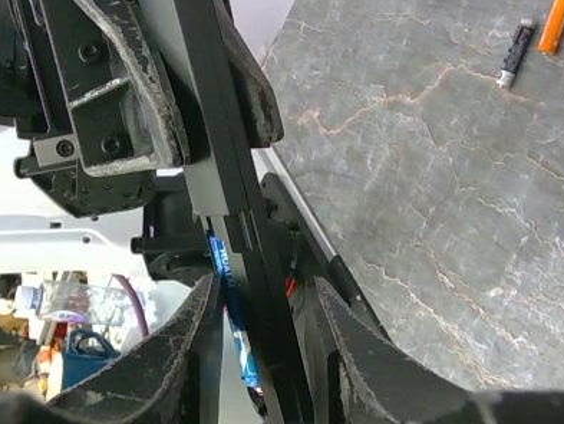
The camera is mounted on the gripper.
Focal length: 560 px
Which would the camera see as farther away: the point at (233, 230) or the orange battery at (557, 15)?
The orange battery at (557, 15).
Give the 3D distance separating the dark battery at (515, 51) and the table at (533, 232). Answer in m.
approx 0.115 meters
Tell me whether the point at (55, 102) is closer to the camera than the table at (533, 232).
Yes.
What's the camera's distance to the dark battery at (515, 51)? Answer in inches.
Roughly 13.9 inches from the viewpoint.
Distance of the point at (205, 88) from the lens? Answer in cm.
Approximately 12.1 centimeters.
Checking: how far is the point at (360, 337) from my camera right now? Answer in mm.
100 millimeters or so.
